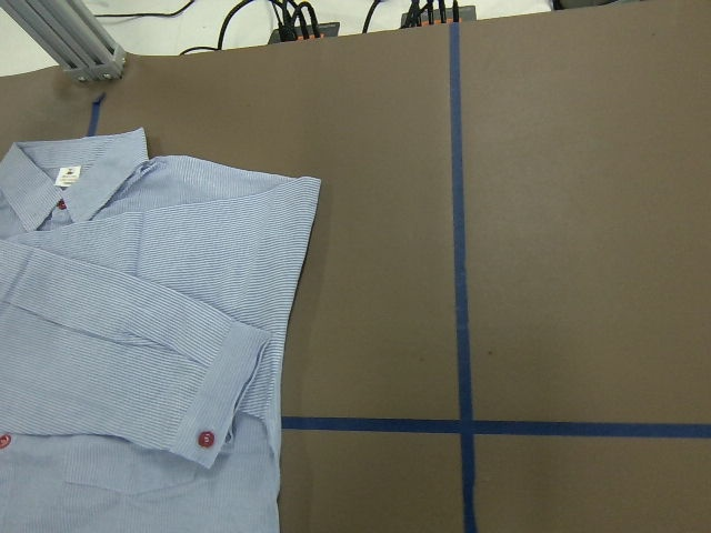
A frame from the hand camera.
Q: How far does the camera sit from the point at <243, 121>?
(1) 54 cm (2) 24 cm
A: 1
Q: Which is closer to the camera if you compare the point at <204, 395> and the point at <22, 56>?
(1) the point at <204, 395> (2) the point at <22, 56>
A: 1
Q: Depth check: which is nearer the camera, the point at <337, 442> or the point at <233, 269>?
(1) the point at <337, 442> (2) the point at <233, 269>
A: 1
